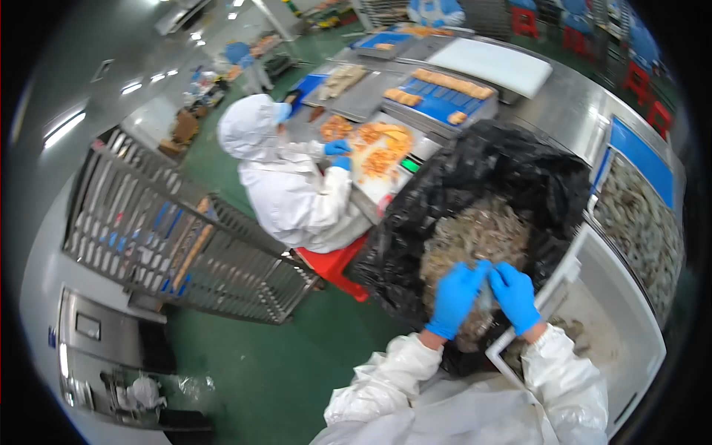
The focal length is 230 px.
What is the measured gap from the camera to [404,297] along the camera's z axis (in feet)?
1.658

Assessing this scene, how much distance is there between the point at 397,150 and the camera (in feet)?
2.949

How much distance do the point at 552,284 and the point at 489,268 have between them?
0.200m

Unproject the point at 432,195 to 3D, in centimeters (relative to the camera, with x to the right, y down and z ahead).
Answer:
(21.8, -6.4, 60.4)

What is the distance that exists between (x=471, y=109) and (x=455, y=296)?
0.774m

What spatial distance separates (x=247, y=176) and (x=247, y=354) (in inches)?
80.16

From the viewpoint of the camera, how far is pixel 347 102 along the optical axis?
4.251ft

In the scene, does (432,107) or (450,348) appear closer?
(450,348)

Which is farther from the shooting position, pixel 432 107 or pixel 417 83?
pixel 417 83

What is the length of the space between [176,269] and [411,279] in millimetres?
1066

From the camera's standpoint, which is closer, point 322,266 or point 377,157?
point 377,157

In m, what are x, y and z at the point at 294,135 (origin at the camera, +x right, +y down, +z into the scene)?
(-0.392, -0.548, 1.404)

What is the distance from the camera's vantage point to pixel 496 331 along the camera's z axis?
368mm

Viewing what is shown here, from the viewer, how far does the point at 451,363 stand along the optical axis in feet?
1.231

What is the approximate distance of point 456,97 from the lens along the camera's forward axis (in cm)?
82.1

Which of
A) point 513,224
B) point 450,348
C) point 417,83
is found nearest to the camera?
point 450,348

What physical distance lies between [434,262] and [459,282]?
0.777 ft

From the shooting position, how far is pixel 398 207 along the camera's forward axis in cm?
60.2

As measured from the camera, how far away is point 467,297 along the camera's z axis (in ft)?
1.063

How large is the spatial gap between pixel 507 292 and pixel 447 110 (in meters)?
0.796

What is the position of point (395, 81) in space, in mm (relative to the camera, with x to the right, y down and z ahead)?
(232, -768, 1097)

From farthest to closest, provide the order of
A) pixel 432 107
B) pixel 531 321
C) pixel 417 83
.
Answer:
1. pixel 417 83
2. pixel 432 107
3. pixel 531 321

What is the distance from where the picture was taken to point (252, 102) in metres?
0.574
